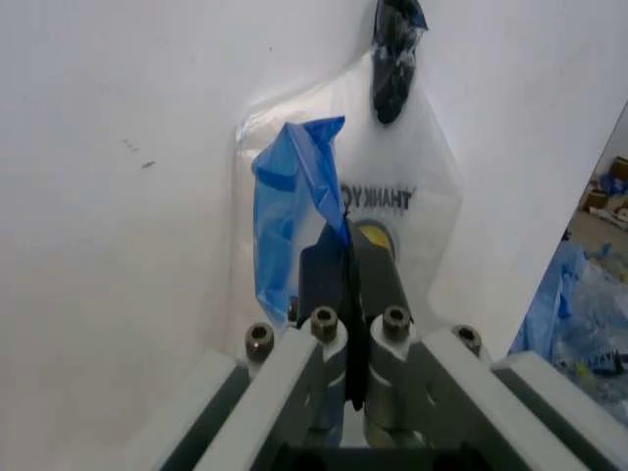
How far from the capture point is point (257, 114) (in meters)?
0.332

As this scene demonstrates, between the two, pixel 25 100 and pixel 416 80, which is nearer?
pixel 25 100

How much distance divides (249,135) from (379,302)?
268 mm

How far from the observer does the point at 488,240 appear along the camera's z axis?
1.829 ft

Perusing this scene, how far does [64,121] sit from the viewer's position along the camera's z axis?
0.280m

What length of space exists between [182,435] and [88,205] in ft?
1.057

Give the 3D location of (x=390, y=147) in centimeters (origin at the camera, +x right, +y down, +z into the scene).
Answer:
(9.0, -7.9, 37.5)

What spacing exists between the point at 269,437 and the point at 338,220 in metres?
0.070

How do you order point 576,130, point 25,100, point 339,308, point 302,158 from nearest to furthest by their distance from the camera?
1. point 339,308
2. point 302,158
3. point 25,100
4. point 576,130

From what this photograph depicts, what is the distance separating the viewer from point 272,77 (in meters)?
0.331

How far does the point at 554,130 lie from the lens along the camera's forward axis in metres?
0.520

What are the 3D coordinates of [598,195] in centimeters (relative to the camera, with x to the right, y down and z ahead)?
(305.2, -33.5, 340.8)

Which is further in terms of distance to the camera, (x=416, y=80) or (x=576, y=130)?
(x=576, y=130)

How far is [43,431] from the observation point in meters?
0.378

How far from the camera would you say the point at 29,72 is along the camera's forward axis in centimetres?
26.0

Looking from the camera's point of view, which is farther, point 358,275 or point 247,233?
point 247,233

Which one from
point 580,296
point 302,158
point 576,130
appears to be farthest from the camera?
point 580,296

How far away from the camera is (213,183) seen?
348mm

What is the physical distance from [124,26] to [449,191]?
0.403m

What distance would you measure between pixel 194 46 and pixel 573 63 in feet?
1.773

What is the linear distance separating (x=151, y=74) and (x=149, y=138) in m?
0.046

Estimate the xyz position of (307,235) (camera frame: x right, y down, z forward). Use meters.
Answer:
(-0.002, 0.000, 0.130)

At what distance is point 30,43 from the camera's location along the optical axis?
0.834ft
